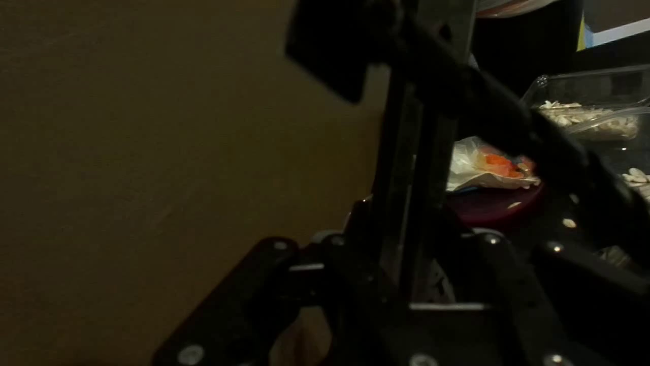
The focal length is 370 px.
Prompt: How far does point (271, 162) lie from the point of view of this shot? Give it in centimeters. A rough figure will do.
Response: Roughly 44 cm.

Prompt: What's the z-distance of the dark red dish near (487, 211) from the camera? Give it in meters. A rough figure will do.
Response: Roughly 0.56 m.

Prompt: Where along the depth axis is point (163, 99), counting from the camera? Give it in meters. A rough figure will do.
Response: Roughly 0.31 m from the viewpoint.

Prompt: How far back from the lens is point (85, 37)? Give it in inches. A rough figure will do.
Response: It's 10 in away.

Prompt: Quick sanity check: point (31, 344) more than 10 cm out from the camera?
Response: Yep.

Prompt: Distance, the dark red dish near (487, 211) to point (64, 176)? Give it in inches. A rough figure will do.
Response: Straight line: 21 in.

